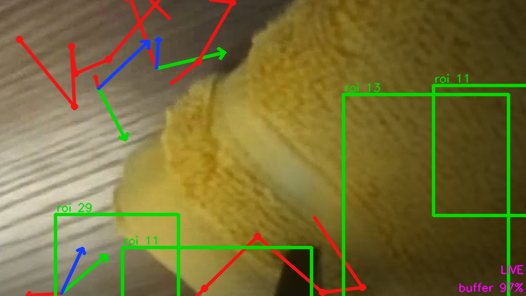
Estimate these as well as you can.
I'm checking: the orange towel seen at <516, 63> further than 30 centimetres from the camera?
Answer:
No.
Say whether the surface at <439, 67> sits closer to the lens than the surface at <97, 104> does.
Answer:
Yes.
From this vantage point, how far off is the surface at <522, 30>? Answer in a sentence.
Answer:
The depth of the surface at <522, 30> is 12.7 centimetres.
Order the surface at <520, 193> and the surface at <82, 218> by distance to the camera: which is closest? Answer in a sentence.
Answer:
The surface at <520, 193> and the surface at <82, 218> differ in depth, and the closer of them is the surface at <520, 193>.
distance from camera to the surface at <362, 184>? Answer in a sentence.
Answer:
Relative to the camera, the surface at <362, 184> sits at a depth of 14.5 centimetres.
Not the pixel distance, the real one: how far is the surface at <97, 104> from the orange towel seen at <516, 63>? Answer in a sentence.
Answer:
As the crow flies, the surface at <97, 104> to the orange towel seen at <516, 63> is 10.8 centimetres.
